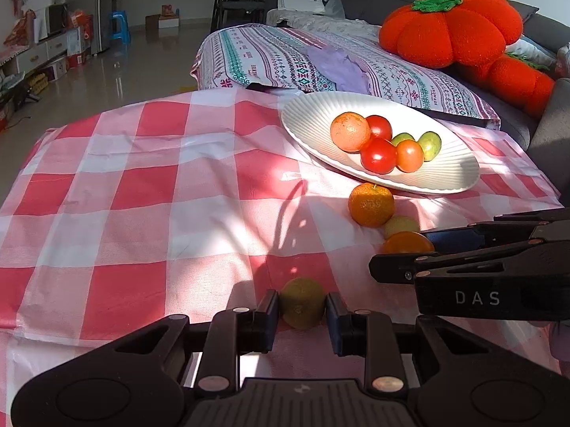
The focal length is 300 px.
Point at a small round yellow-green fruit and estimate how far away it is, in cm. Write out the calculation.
Location: (302, 298)
Edge pixels: (302, 277), (302, 329)
Span in the image = 329 - 277 = 52 px
Real span ≈ 2.7 cm
Depth = focal length * real span / span in the image = 300 * 2.7 / 52 = 15.6 cm
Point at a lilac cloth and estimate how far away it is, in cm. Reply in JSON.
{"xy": [330, 61], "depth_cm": 38.0}
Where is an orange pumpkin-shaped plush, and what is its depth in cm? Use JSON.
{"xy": [467, 26], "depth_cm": 41.7}
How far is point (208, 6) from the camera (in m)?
3.310
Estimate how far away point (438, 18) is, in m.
0.460
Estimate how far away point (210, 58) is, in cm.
47.2
